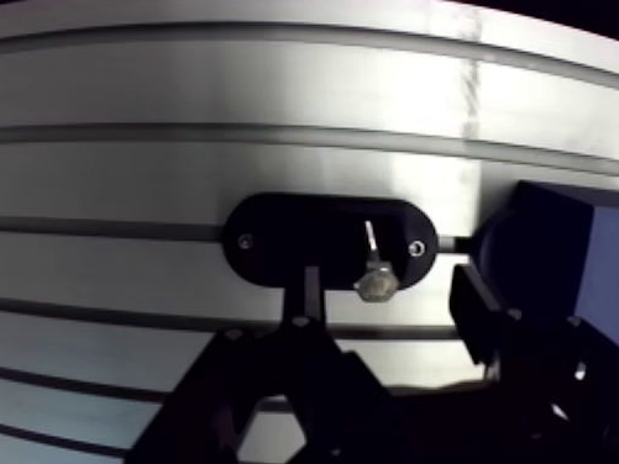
(1) need distance point [131, 291] to the slotted table seen at [94, 124]
In cm, please.
Solution: 9.0 cm
(2) How far back from the slotted table seen at [94, 124] is point [109, 379] along the optical axis? In cm, please.
Solution: 3.3 cm
(3) what depth is point [242, 298] at
In cm, please.
Solution: 24.0 cm
(4) I'd like the distance from the camera to point [522, 56]. In cm, please.
Solution: 21.9 cm
(5) Depth estimate for point [446, 231], please. In cm, please.
Solution: 23.5 cm
